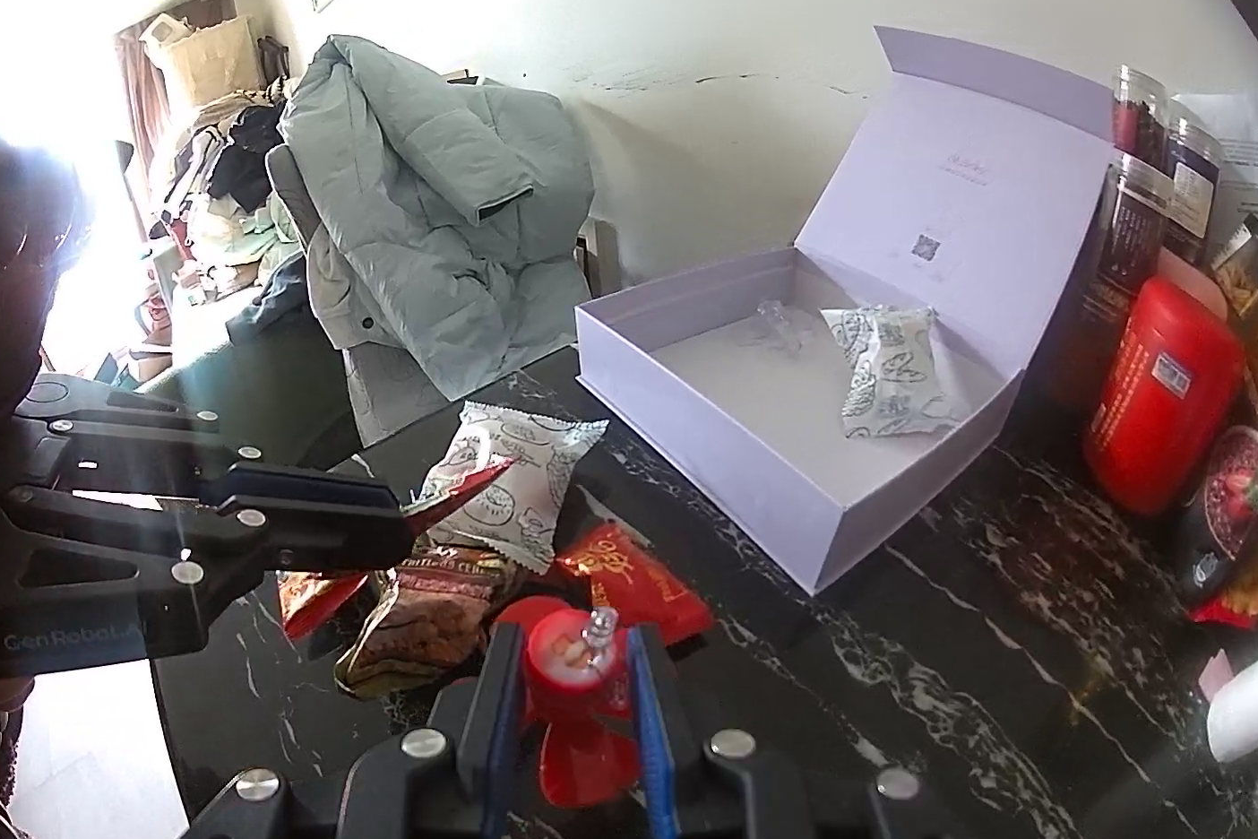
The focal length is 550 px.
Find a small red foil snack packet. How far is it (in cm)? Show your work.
Location: (625, 576)
Opposite edges: (578, 541), (688, 637)
Span in pixels = √((688 - 578)² + (637 - 541)²) = 146 px
True span ≈ 6.7 cm
Depth = focal length · true span / span in pixels = 550 · 6.7 / 146 = 25.2 cm
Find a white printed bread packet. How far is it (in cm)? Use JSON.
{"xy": [900, 390], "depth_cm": 29.3}
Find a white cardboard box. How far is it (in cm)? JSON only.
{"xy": [984, 151], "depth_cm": 27.7}
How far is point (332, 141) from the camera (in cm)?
61.9
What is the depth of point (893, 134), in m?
0.337
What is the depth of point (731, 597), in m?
0.252
